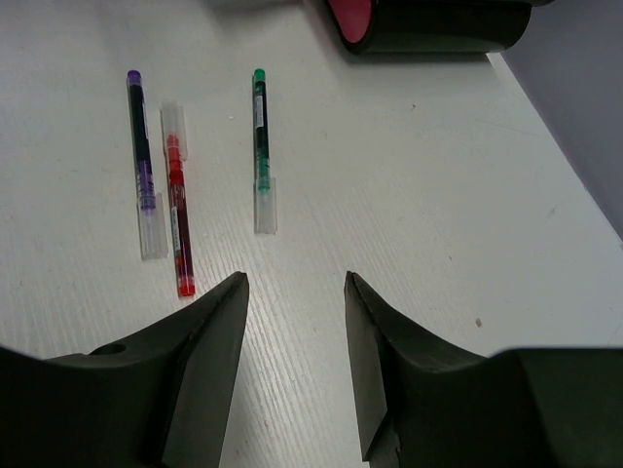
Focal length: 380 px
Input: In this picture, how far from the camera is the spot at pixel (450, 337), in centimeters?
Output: about 28.7 centimeters
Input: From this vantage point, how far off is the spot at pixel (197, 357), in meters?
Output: about 0.084 meters
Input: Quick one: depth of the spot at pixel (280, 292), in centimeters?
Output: about 25.7 centimeters
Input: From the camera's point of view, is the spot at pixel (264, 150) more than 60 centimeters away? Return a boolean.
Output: false
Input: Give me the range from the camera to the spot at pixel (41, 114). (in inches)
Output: about 9.8 inches
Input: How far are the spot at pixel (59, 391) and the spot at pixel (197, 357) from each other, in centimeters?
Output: about 4.1 centimeters
